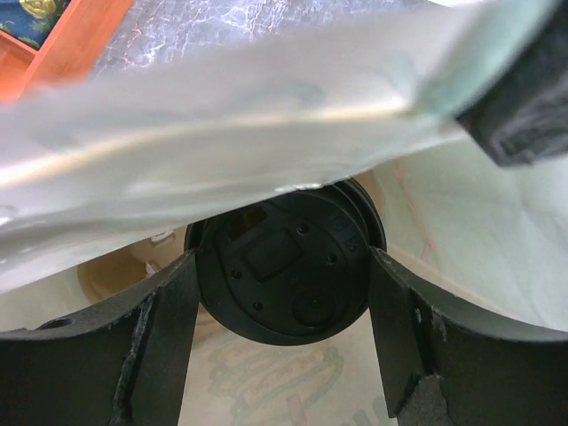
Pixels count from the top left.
Is pixel column 123, row 281 nearer the camera than the takeout coffee at column 286, row 280 is?
no
i need the depth for pixel column 14, row 310
32.2cm
Which would the camera see as farther away: pixel column 355, row 193 or pixel column 45, row 43?
pixel column 45, row 43
Please report the distance between the lens and pixel column 222, row 280.
14.3cm
i need the depth for pixel column 358, row 204
14.5cm
